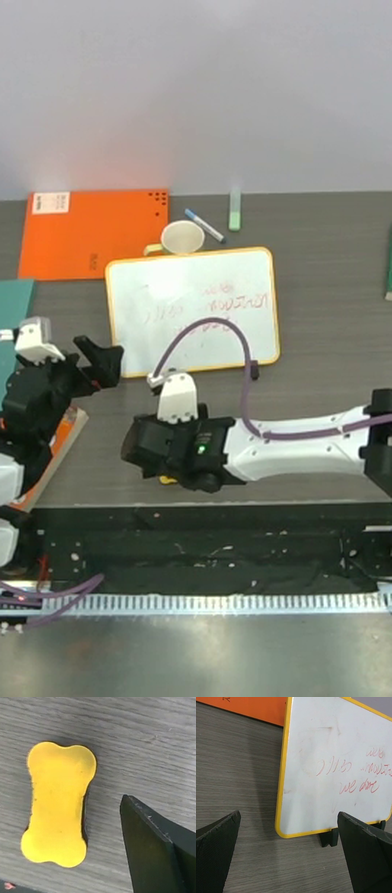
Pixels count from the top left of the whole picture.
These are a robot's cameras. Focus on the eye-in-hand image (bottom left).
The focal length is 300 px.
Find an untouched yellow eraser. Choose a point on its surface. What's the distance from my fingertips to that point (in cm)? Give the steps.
Where the fingertips would meet: at (57, 802), depth ≈ 14.9 cm
Untouched yellow eraser: at (60, 775), depth ≈ 16.8 cm
Forward = object depth - fingertip depth = 16.8 - 14.9 = 1.9 cm
Right of the fingertips ≈ 0.1 cm
Down from the fingertips ≈ -1.3 cm
Distance = √(forward² + right² + down²) = √(1.9² + 0.1² + (-1.3)²) = 2.3 cm
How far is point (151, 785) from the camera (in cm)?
17.8
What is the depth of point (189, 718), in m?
0.169
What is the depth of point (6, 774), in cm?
18.9
